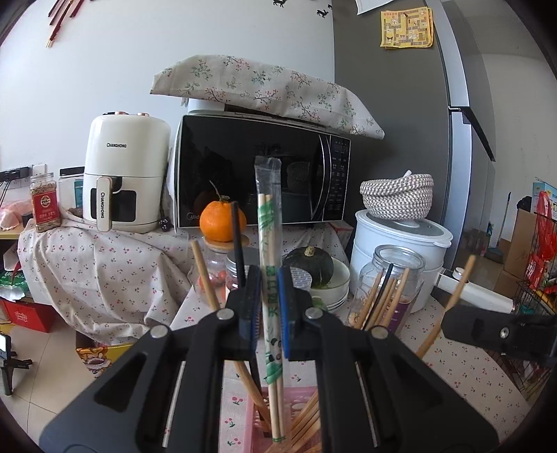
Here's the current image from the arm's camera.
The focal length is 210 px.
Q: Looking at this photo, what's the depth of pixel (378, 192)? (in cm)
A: The camera is 37.9 cm from pixel (378, 192).
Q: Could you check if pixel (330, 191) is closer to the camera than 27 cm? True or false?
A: False.
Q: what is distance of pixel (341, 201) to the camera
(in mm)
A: 582 mm, roughly.
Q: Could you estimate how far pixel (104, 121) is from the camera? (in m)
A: Somewhere near 0.348 m.
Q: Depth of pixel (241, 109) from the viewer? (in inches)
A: About 16.9 in.
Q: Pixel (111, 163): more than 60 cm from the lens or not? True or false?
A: False.
